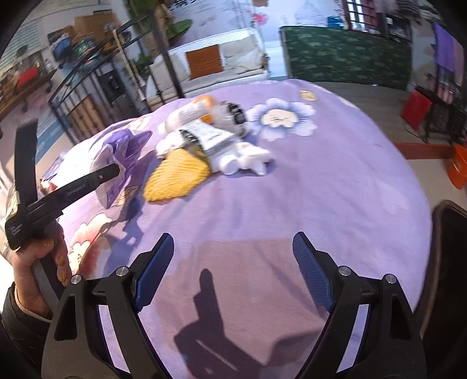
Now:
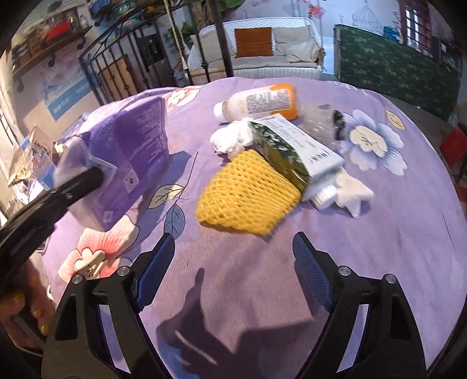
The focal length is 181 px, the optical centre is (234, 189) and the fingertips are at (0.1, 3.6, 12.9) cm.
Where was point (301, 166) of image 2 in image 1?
[201, 146]
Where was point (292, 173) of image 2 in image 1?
[200, 153]
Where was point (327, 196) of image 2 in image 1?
[225, 162]
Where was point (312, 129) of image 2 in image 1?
[218, 122]
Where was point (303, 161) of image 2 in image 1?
[202, 143]
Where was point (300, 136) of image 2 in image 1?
[205, 129]
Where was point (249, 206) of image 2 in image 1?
[173, 182]
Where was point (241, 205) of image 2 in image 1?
[168, 182]
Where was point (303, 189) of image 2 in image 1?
[208, 162]
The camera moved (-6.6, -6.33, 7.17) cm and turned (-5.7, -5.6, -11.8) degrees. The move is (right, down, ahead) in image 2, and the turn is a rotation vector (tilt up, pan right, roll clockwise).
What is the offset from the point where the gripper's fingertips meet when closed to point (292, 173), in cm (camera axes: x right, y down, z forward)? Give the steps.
Match in image 1: (200, 153)
Lens distortion: small
Without the rotation = (200, 153) rotated by (5.7, 5.6, 11.8) degrees = (227, 130)
Parallax in x = 227 - 292 = -65 px
Pixels from centre = 227 - 234 = -7 px
Depth = (focal length * move right - pixels from centre * move ahead) / parallax = (181 * (-6.6) - (-7) * 7.17) / (-65) = (-1194.6 - (-50.19)) / (-65) = -1144.41 / (-65) = 17.6 cm
Right of the camera ~ 5.8 cm
Down from the camera ~ -1.6 cm
Offset = (right, down, depth) - fingertips = (5.8, -1.6, 17.6) - (0.1, 3.6, 12.9) = (5.7, -5.2, 4.7) cm
Between the fingers? no
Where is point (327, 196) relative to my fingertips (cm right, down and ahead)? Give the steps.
Match in image 1: (225, 162)
Lens distortion: too large to triangulate
Estimated depth ~ 15.4 cm
Right of the camera ~ 8.7 cm
Down from the camera ~ 0.6 cm
Offset = (right, down, depth) - fingertips = (8.7, 0.6, 15.4) - (0.1, 3.6, 12.9) = (8.6, -3.0, 2.5) cm
Between the fingers? no
